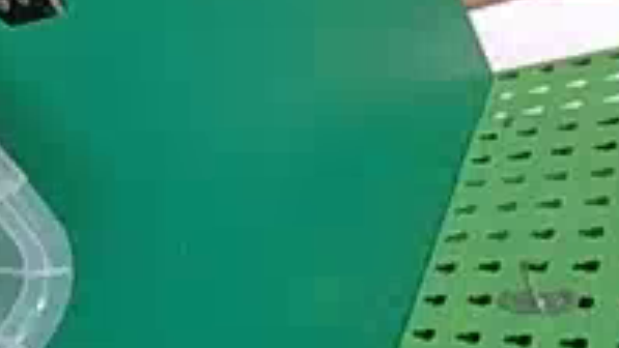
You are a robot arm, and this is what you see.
The distance between the lens and the surface at x=502, y=312 is 771 millimetres.
Comparing the surface at x=318, y=225 and the surface at x=107, y=138, the smaller distance from the camera belongs to the surface at x=107, y=138.
From the surface at x=253, y=184 to the surface at x=107, y=138 it is 168 millimetres.
The scene depth at the surface at x=577, y=321 is 726 millimetres.
Relative to the camera, the surface at x=527, y=60 is deeper than the surface at x=253, y=184 by 807 millimetres.
The estimated depth of the surface at x=300, y=91 from the camera is 686 millimetres.
